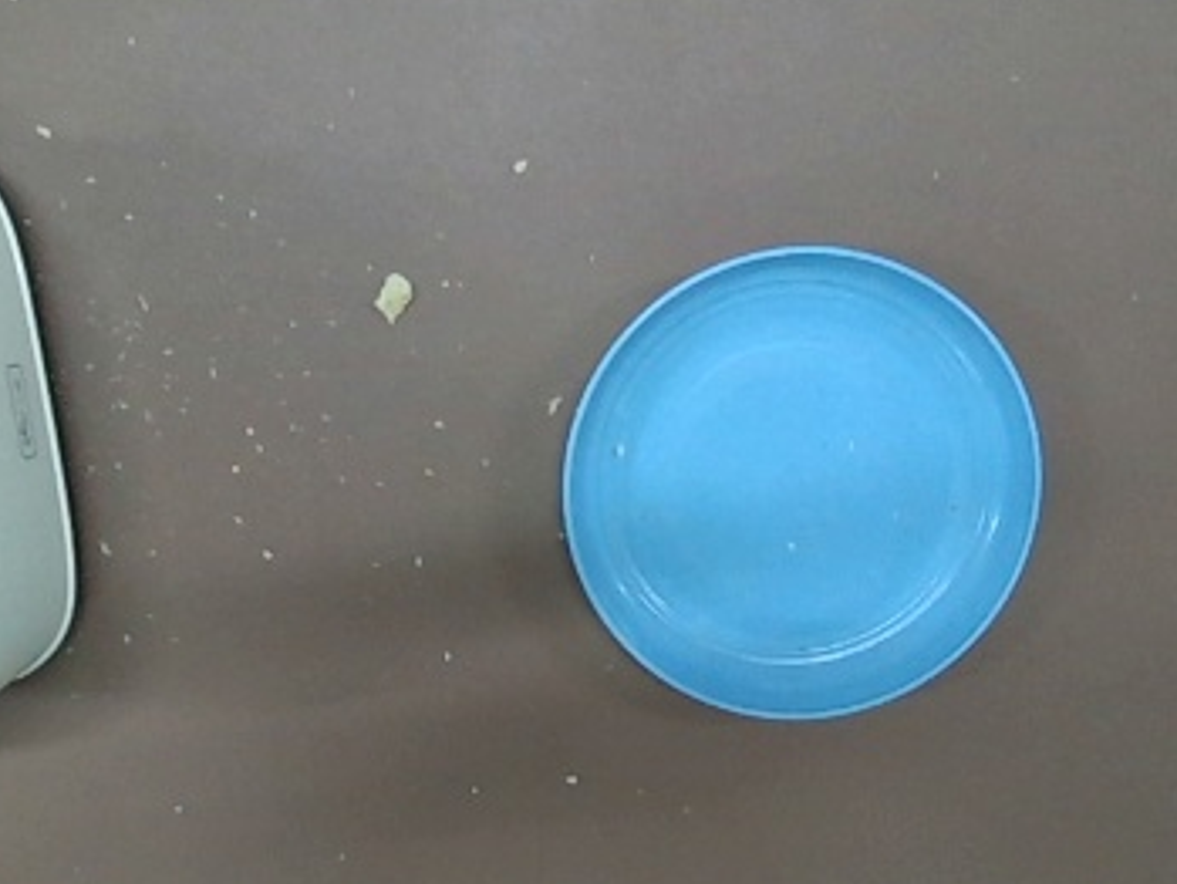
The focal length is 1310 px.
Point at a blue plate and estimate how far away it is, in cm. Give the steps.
Location: (800, 460)
Opposite edges: (564, 482), (1040, 482)
Size in pixels = 1040 - 564 = 476 px
True size ≈ 19.9 cm
Depth = focal length × true size / size in pixels = 1310 × 19.9 / 476 = 54.8 cm
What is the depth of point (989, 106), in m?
0.542
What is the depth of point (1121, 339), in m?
0.558
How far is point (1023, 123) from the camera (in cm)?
54.3
